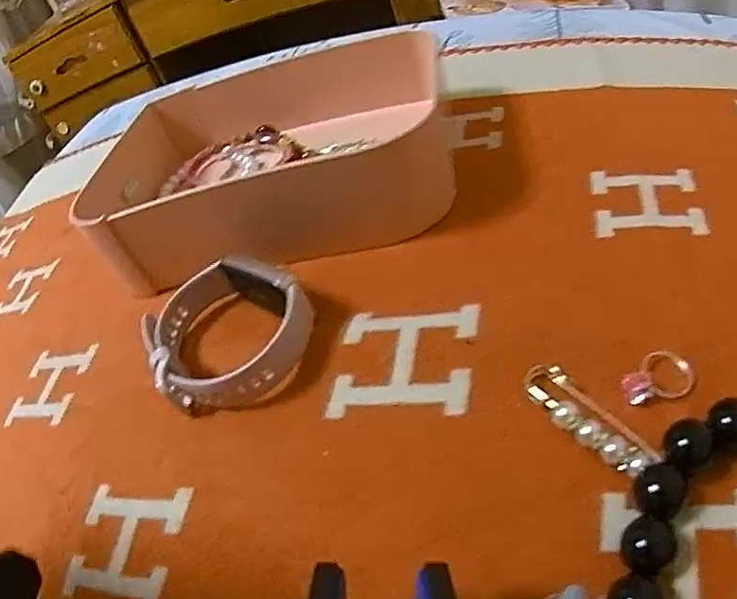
dist the pearl clip near column 594, row 423 to the orange H-patterned blanket near column 471, row 253 (centimeters): 9
the pearl clip near column 594, row 423 distance from viewpoint (centimeters): 15
Euclidean distance the pink box near column 282, row 215 to the pale pink watch near column 230, row 347 (centimeters): 6
